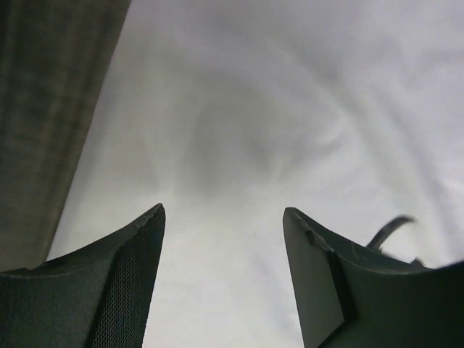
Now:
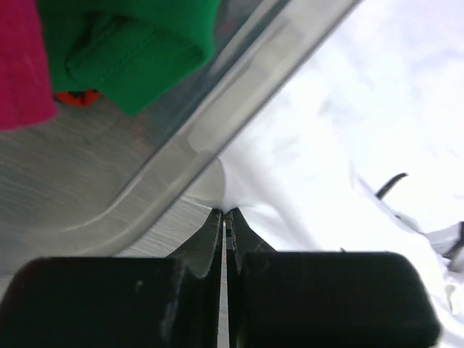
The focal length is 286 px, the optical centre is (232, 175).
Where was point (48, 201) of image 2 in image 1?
out of view
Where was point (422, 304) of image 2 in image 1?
on the gripper
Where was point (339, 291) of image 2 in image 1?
on the gripper
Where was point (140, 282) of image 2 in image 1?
on the gripper
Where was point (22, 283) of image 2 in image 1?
on the gripper
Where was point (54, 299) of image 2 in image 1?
on the gripper
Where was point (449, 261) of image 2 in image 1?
out of view
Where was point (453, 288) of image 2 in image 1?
out of view
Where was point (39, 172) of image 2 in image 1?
out of view
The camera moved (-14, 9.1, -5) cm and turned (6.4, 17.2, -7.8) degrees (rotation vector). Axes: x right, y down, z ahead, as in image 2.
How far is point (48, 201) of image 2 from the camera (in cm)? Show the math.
Same point in image 1: out of view, so can't triangulate
Estimated depth ≈ 18.0 cm
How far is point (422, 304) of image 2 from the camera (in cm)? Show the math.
Same point in image 1: it moves with the camera, so can't triangulate
Estimated depth ≈ 3.1 cm
